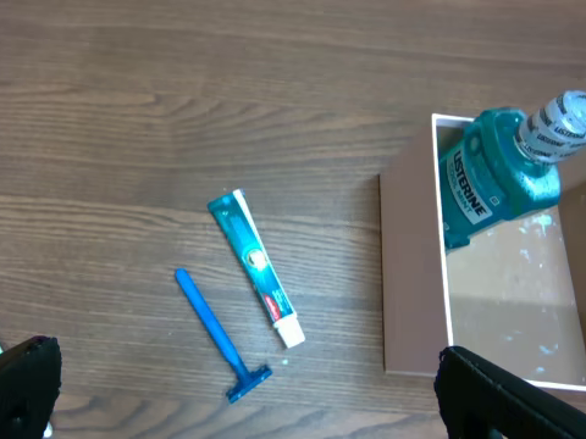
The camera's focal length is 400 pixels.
claw alignment to the blue Gillette razor handle at (249,378) ... 0.003 m right, then 0.175 m down
fingertip-to-bottle at (498,174) lateral offset ... 0.161 m right
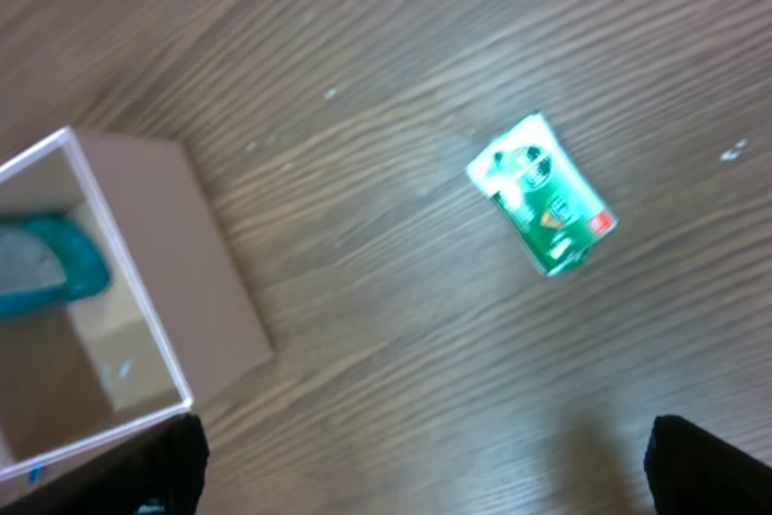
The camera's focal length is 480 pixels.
fingertip-to-bottle at (26,262) lateral offset ... 0.299 m left
